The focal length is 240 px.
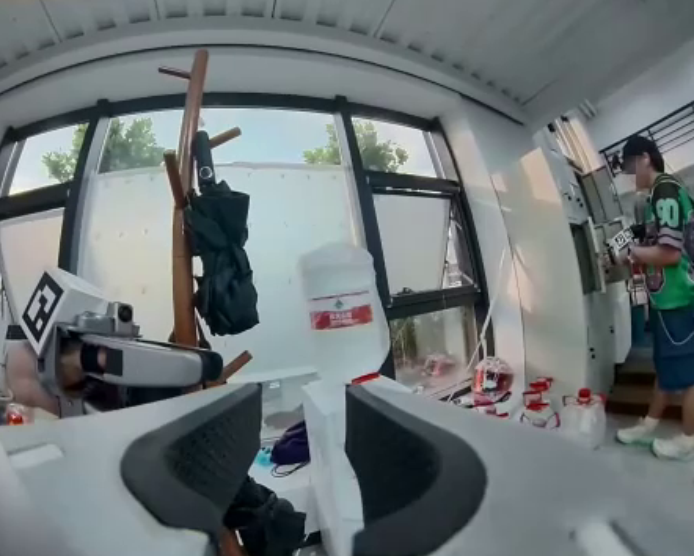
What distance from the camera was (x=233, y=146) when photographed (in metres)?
1.20

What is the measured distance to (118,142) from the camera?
3.022 feet

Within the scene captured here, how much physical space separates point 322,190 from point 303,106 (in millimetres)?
658

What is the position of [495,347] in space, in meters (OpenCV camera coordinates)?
(1.047, 0.485, 1.537)

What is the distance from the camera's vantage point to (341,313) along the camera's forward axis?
26.81 inches

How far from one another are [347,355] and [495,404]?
1.12m

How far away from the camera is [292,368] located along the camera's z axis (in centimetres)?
115.9

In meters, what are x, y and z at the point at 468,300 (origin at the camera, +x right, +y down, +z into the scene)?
(0.856, 0.160, 1.609)

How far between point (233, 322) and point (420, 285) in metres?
1.46

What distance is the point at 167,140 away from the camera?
41.18 inches

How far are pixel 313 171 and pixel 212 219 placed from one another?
1.21m

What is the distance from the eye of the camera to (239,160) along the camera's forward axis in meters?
1.20

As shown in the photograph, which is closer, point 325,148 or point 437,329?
point 325,148

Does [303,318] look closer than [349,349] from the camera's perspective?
No

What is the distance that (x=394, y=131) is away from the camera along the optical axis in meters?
1.74

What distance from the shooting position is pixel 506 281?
1.46 metres

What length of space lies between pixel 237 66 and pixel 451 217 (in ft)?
5.82

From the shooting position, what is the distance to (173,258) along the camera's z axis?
283mm

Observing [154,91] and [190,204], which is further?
[154,91]

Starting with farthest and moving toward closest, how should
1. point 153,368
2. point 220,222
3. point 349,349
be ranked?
1. point 349,349
2. point 220,222
3. point 153,368

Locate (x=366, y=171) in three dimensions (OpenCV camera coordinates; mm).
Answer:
(133, -653, 1397)

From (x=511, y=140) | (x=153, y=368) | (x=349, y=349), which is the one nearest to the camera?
(x=153, y=368)

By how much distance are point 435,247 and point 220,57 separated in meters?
1.83
